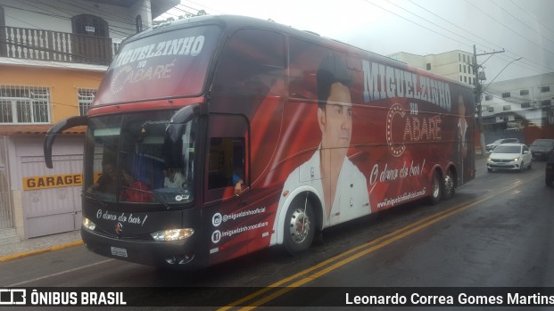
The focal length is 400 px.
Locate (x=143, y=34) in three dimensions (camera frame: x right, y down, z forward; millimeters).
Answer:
(-2062, -1870, 6144)

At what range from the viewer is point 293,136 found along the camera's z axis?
6.36 meters

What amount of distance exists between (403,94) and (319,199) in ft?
13.7

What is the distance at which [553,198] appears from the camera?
1180 centimetres

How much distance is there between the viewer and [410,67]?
397 inches

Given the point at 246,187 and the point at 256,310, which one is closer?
the point at 256,310

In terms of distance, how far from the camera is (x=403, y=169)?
9605 mm

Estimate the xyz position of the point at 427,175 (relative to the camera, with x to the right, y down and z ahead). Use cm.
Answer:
(409, 56, 1084)

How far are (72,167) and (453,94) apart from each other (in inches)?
444

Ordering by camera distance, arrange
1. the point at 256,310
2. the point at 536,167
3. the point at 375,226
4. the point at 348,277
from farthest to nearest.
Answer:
1. the point at 536,167
2. the point at 375,226
3. the point at 348,277
4. the point at 256,310

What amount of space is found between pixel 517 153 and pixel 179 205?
20.8m

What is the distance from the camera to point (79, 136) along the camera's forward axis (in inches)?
417

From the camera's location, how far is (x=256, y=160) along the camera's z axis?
5676 millimetres

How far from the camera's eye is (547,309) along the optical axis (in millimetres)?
4283

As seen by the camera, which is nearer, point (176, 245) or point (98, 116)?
point (176, 245)

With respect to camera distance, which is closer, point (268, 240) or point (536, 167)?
point (268, 240)

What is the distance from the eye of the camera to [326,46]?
7257 mm

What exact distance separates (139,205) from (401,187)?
6.56m

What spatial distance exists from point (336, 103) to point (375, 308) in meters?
3.95

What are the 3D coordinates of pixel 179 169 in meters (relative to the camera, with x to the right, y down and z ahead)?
(-1.18, 0.17, 4.85)

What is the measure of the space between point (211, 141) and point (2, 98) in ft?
36.9

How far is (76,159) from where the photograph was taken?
10674mm

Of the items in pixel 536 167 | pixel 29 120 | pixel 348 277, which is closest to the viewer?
pixel 348 277
